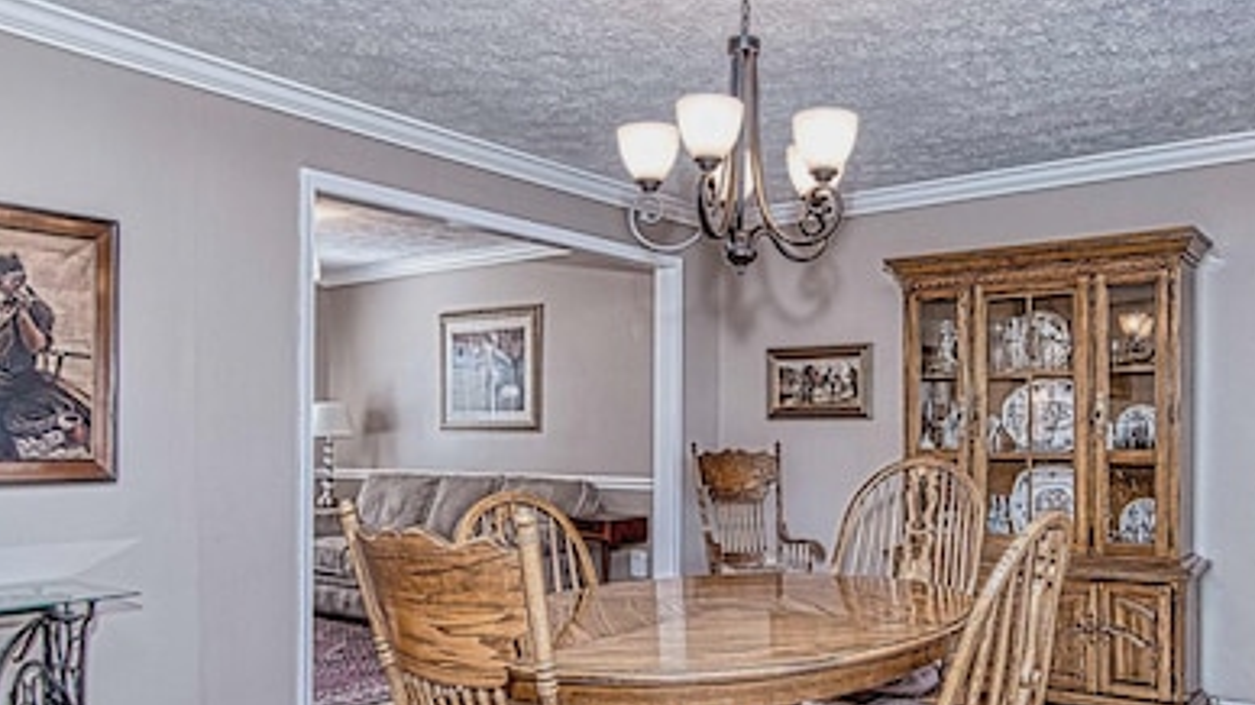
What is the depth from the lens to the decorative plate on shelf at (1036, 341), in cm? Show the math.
Edge pixels: (991, 340), (1072, 340)
Actual size across the line of sight ~ 34.2 cm
Size in the image = 1072 - 991 = 81 px
Focal length ~ 1130 px
Depth = focal length * actual size / size in the image = 1130 * 34.2 / 81 = 477.1 cm
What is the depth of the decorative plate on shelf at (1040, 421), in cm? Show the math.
Edge pixels: (999, 416), (1074, 416)
Actual size across the line of sight ~ 31.4 cm
Size in the image = 1074 - 999 = 75 px
Depth = focal length * actual size / size in the image = 1130 * 31.4 / 75 = 473.1 cm
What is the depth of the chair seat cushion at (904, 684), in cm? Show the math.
Edge pixels: (874, 696), (941, 664)
Actual size across the line of sight ~ 20.1 cm
Size in the image = sqrt((941 - 874)**2 + (696 - 664)**2) = 74 px
Depth = focal length * actual size / size in the image = 1130 * 20.1 / 74 = 306.9 cm
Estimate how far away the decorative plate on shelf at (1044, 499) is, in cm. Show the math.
Edge pixels: (1024, 469), (1024, 529)
Actual size across the line of sight ~ 24.9 cm
Size in the image = 529 - 469 = 60 px
Depth = focal length * actual size / size in the image = 1130 * 24.9 / 60 = 468.9 cm
